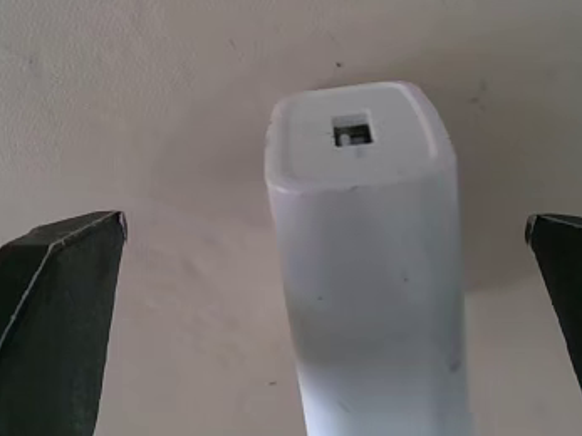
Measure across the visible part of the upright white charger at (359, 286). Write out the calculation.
True span ≈ 2.3 cm
Endpoints: (285, 296), (460, 274)
Span in pixels = sqrt((460 - 285)^2 + (296 - 274)^2) = 176 px
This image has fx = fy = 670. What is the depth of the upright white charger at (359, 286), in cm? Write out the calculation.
Distance = focal length * true span / span in pixels = 670 * 2.3 / 176 = 8.8 cm
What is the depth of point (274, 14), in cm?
10.7
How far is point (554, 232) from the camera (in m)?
0.09
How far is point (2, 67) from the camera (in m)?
0.11
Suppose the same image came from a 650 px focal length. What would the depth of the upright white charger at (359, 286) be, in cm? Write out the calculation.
Distance = focal length * true span / span in pixels = 650 * 2.3 / 176 = 8.5 cm
